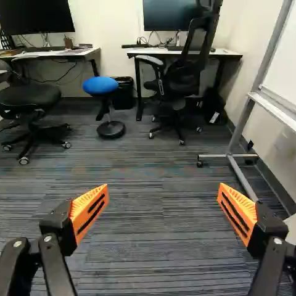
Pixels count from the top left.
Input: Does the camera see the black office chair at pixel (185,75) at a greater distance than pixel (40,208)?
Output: yes
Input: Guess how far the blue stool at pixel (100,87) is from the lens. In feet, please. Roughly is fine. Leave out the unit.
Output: 4
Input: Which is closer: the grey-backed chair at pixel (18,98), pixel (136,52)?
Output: grey-backed chair at pixel (18,98)
